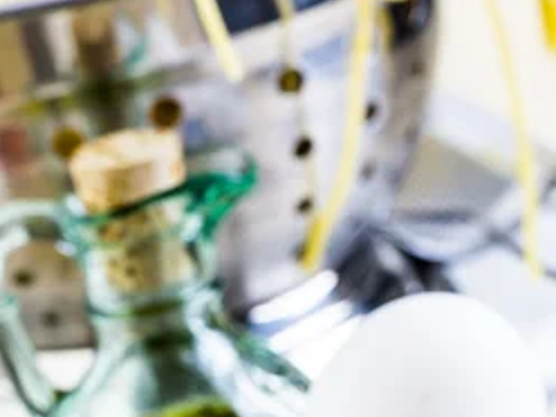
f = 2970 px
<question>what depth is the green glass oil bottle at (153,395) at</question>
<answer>about 746mm</answer>
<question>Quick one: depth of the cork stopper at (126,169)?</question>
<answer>about 714mm</answer>
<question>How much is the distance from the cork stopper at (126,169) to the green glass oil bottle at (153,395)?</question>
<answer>about 63mm</answer>
